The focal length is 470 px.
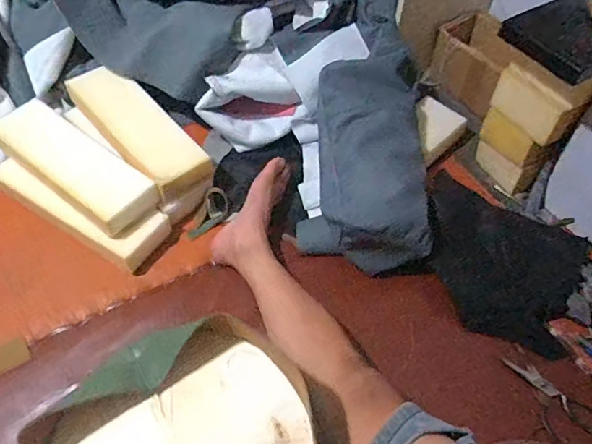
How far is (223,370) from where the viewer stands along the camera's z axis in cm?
63.0

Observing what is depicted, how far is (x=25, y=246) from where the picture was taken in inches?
35.26

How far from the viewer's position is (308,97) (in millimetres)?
1006

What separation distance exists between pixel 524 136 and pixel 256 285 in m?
0.58

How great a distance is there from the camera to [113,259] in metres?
0.89

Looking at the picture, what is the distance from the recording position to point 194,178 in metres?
0.94

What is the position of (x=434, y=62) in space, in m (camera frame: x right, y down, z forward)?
(0.333, -0.382, 1.174)

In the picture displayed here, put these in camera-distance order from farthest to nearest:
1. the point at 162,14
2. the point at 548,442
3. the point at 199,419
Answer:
the point at 162,14 > the point at 548,442 > the point at 199,419

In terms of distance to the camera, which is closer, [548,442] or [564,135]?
[548,442]

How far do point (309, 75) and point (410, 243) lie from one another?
426 mm

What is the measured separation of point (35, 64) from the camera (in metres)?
1.01

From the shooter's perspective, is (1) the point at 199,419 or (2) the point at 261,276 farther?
(2) the point at 261,276

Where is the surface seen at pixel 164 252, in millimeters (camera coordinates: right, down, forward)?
(-257, 61, 915)

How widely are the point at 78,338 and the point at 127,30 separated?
0.64 meters

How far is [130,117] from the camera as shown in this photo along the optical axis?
960mm

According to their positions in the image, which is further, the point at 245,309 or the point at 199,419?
the point at 245,309

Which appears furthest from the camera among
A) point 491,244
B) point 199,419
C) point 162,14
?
point 162,14

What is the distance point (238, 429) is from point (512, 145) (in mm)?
743

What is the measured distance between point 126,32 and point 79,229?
1.430ft

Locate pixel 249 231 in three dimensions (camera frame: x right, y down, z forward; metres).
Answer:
(-0.088, 0.018, 0.882)

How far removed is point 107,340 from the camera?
0.81m

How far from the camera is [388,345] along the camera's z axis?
85.3cm

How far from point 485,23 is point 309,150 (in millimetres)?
509
